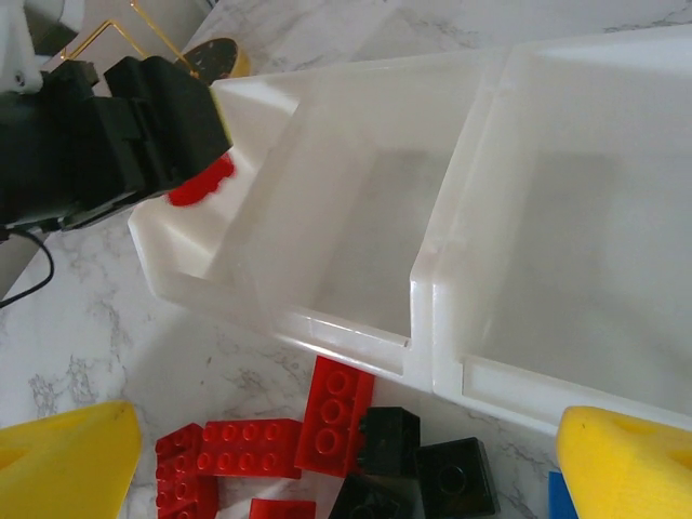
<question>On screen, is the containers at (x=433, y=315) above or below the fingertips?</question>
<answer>In the image, the containers at (x=433, y=315) is above the fingertips.</answer>
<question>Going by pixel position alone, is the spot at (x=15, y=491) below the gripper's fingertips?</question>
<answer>Yes.</answer>
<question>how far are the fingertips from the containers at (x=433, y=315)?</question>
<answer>Looks like 0.10 metres.</answer>
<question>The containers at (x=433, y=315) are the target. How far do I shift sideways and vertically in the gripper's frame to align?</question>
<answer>Move 0.04 metres right and 0.03 metres down.</answer>
